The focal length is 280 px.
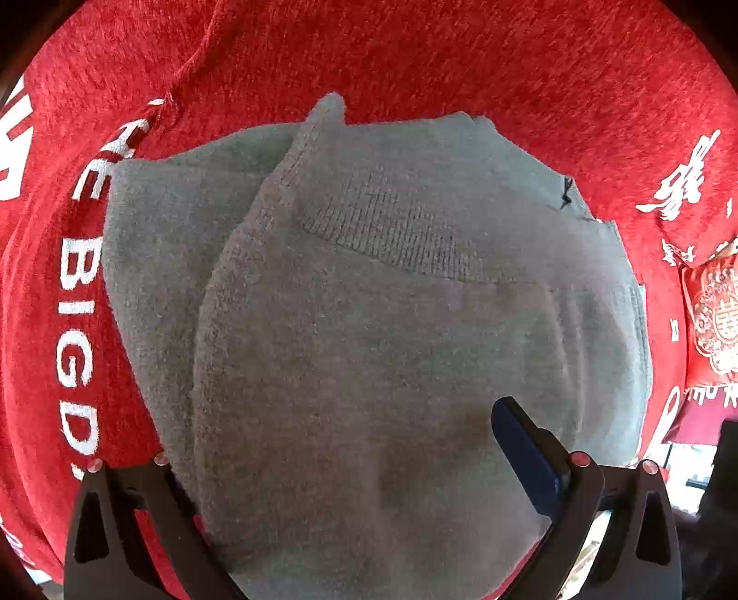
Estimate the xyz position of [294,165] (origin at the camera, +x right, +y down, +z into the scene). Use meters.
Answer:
(-0.041, -0.078, 0.139)

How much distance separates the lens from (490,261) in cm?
17.6

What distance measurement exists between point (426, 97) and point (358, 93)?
0.059m

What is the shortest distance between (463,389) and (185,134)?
0.233 m

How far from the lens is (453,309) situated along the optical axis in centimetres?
15.7

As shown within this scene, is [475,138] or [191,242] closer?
[191,242]

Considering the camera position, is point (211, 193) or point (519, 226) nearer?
point (211, 193)

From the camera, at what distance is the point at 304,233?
14.2cm

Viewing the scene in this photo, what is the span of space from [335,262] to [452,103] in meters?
0.183

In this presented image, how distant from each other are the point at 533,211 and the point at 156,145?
296 mm

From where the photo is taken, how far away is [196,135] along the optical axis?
5.34 inches

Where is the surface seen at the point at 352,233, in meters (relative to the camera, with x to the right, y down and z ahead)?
(-0.009, -0.041, 0.152)

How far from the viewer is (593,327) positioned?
0.183 metres

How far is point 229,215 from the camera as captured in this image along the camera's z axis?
5.20 inches

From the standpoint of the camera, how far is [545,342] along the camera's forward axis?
0.164 m

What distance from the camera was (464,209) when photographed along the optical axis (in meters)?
0.181

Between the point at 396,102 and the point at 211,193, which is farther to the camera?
the point at 396,102
